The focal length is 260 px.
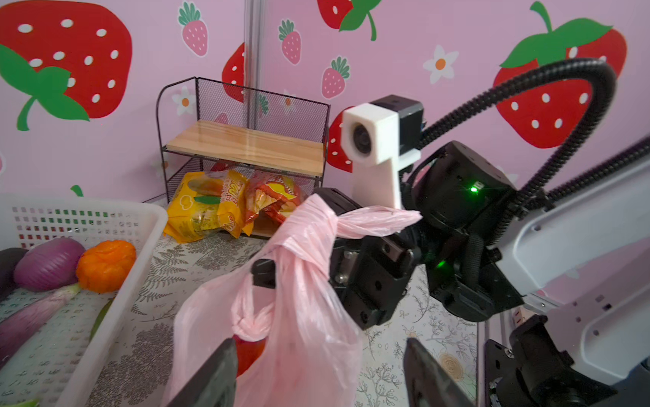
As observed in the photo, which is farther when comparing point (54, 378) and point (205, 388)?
point (54, 378)

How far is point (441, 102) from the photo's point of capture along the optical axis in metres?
0.537

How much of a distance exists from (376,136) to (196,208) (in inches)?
16.71

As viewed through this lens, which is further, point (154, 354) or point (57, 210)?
point (57, 210)

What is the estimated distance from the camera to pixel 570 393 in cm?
28.7

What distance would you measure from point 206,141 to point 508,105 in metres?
0.578

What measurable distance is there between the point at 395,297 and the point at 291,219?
3.61 inches

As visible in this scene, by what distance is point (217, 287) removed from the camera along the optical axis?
0.157 metres

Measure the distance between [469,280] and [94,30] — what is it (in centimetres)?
63.9

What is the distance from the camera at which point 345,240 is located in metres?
0.174

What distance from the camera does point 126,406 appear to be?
290mm

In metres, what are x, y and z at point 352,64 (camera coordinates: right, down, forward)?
(0.062, -0.301, 0.595)

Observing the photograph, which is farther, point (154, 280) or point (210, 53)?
point (210, 53)

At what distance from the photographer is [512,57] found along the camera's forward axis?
458 millimetres

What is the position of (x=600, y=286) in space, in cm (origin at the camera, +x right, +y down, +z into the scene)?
(29.0, 8.1, 27.1)

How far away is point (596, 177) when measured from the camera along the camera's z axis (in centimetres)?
20.2

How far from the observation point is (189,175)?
534 millimetres

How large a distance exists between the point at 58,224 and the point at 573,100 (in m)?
0.859

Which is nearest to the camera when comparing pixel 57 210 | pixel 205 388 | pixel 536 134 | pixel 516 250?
pixel 205 388

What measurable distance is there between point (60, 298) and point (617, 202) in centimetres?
60.9

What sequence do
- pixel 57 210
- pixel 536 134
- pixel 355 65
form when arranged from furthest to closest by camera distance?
pixel 355 65 → pixel 536 134 → pixel 57 210

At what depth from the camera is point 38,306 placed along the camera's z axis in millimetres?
320

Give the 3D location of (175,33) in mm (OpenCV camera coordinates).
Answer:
(-311, -329, 526)
